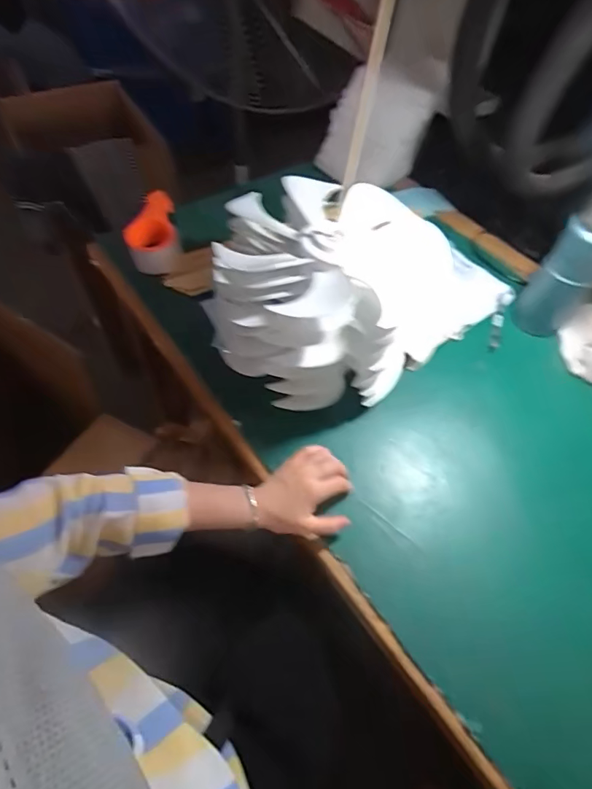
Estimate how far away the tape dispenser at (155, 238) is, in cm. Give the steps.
Opposite edges: (150, 192), (163, 275)
Real span ~ 14.6 cm
Span in the image = sqrt((163 - 150)**2 + (275 - 192)**2) = 84 px
Focal length ~ 440 px
Distance = focal length * real span / span in the image = 440 * 14.6 / 84 = 76.5 cm
